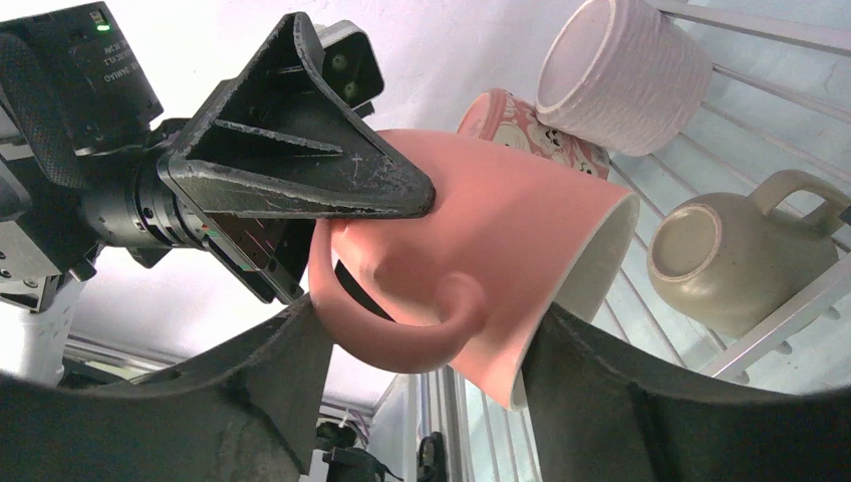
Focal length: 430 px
The forward distance from the fingertips along the gripper's pointing direction to the small beige cup located at [737, 255] is 2.9 cm.
The gap from the gripper tips to the pink mug located at [515, 246] is around 4.5 cm.
From the hand's current position, the small beige cup located at [737, 255] is to the right.
